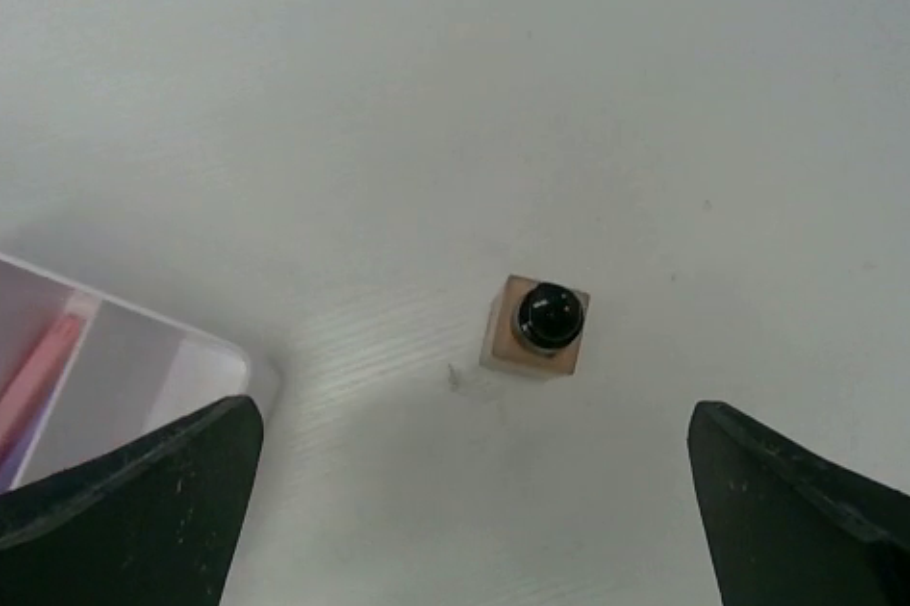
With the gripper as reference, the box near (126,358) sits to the left.
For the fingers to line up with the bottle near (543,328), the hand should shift 0.018 m to the right.
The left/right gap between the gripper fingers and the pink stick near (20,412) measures 0.183 m to the left.
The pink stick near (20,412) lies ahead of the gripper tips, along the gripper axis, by 0.076 m.
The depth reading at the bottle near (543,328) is 0.247 m.
